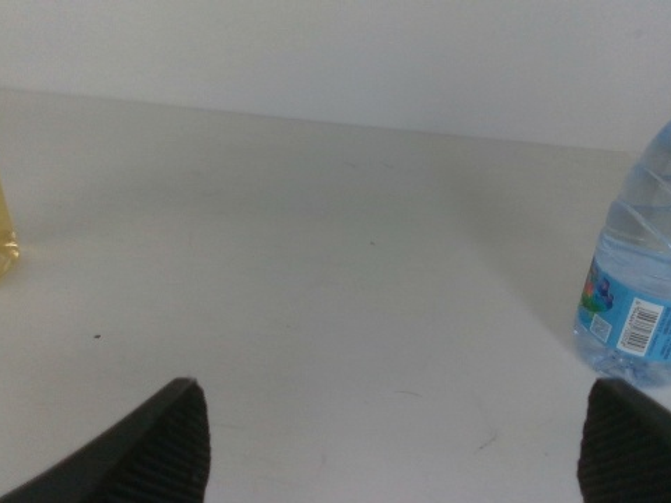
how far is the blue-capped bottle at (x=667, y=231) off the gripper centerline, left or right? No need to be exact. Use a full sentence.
In the left-right direction, the blue-capped bottle at (x=667, y=231) is displaced from the claw by 13 centimetres right.
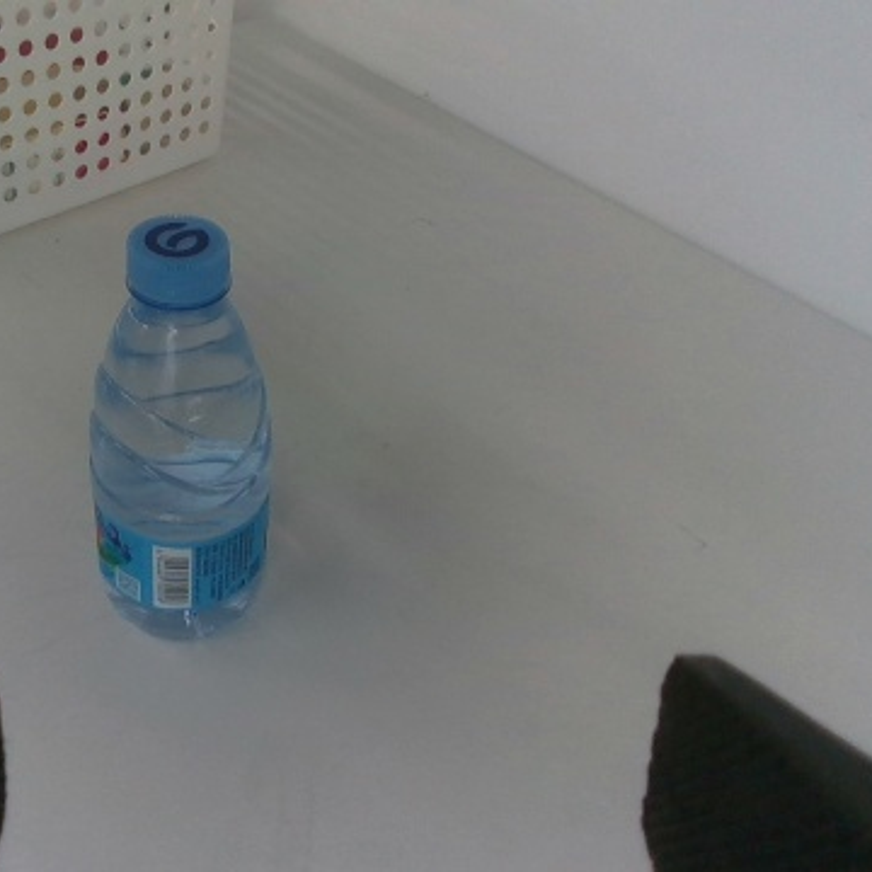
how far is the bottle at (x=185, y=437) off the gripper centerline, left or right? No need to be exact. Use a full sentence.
In the left-right direction, the bottle at (x=185, y=437) is displaced from the claw by 4 centimetres left.
